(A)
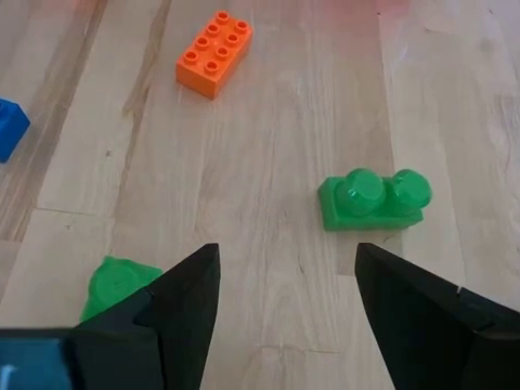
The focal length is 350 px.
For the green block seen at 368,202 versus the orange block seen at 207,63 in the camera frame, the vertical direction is down.
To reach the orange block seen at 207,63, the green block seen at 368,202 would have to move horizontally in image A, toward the left.
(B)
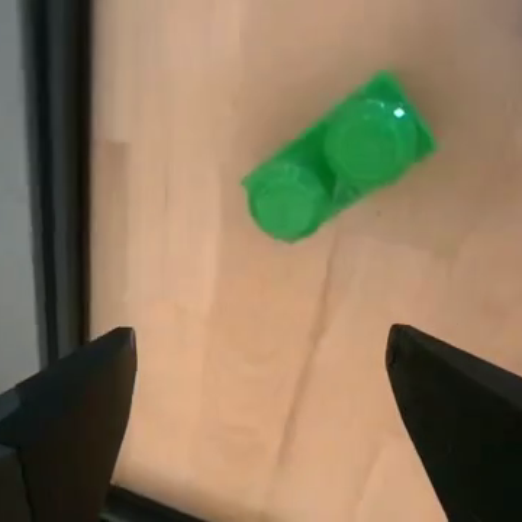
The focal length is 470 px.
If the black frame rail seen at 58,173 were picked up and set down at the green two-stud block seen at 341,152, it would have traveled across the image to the right.
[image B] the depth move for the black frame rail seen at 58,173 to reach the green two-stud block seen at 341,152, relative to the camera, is closer
